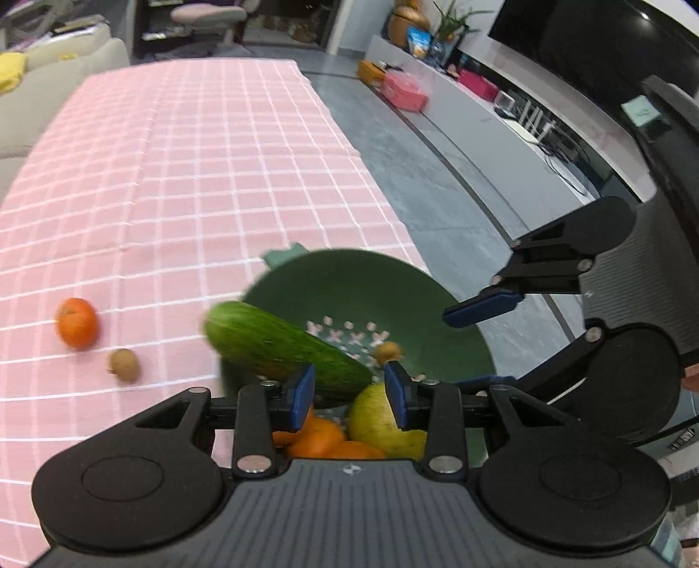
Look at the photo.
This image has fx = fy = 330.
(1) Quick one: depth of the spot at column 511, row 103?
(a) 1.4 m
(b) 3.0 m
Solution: (a) 1.4 m
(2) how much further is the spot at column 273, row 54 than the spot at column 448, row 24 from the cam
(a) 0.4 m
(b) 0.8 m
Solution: (a) 0.4 m
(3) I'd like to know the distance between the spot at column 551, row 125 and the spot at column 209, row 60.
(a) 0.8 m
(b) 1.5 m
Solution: (b) 1.5 m
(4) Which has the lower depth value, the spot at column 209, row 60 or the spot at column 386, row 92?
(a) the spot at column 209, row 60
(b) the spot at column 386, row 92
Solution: (a) the spot at column 209, row 60
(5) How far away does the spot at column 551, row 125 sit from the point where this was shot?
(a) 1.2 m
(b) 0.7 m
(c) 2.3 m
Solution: (a) 1.2 m
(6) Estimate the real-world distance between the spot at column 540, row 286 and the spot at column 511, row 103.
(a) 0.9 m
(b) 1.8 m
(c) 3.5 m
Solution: (b) 1.8 m
